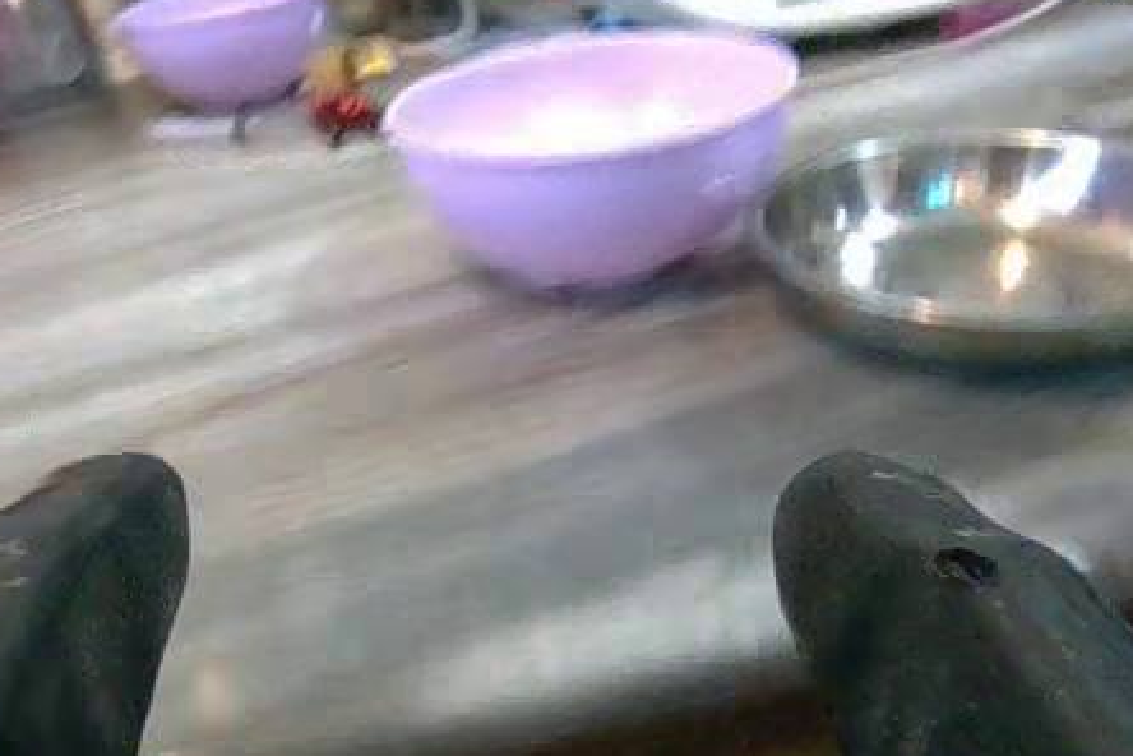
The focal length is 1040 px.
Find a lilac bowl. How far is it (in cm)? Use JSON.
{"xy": [580, 159], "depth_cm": 30.0}
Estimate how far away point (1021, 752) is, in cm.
6.4
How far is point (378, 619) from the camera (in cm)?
23.4
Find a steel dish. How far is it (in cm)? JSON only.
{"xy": [996, 249], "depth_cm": 32.0}
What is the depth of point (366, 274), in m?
0.397
